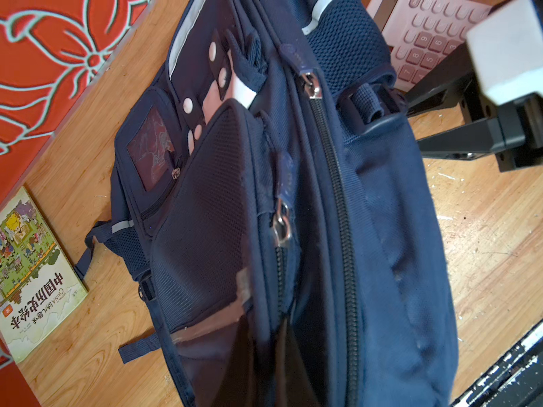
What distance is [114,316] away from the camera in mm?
380

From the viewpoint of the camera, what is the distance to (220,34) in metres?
0.190

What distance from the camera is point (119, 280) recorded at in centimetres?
38.1

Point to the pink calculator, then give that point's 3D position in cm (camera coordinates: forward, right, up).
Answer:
(426, 39), at (28.9, 19.4, 19.4)

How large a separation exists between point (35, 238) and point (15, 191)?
4.29 inches

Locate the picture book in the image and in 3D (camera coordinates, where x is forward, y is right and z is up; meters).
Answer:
[21, 275], at (0.410, -0.464, -0.125)

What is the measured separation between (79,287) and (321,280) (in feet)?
1.520

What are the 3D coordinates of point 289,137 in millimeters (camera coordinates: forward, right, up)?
(119, 9, 33)

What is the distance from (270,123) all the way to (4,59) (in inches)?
18.62

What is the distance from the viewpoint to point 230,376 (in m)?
0.064

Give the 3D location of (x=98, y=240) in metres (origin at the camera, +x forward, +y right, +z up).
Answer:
(0.360, -0.279, -0.056)

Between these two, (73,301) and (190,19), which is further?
(73,301)

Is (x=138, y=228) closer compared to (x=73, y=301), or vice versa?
(x=138, y=228)

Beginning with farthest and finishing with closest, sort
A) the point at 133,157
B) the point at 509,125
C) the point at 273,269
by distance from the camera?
the point at 133,157
the point at 509,125
the point at 273,269

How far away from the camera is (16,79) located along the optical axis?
0.343m

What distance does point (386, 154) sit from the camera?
13.6 centimetres

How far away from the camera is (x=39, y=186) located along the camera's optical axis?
41.5cm

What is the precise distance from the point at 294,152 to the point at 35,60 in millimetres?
490

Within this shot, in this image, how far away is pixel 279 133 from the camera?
0.390 ft
